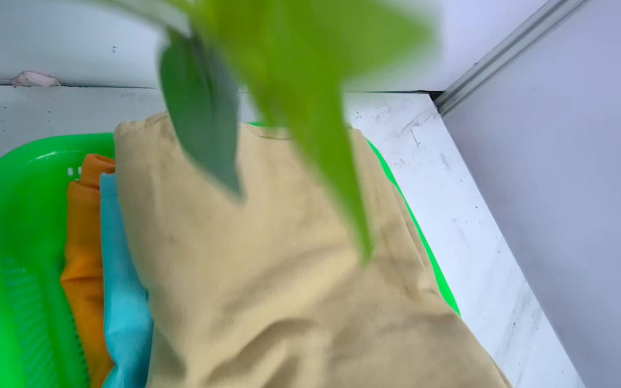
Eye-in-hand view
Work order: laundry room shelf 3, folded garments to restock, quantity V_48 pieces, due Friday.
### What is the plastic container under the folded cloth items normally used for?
Holding or carrying things

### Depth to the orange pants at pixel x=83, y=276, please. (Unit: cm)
24.5 cm.

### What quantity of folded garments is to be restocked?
V_48 pieces

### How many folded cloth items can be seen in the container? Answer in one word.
Three

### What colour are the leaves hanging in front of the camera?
Green

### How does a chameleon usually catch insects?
It shoots out its long, sticky tongue to grab them.

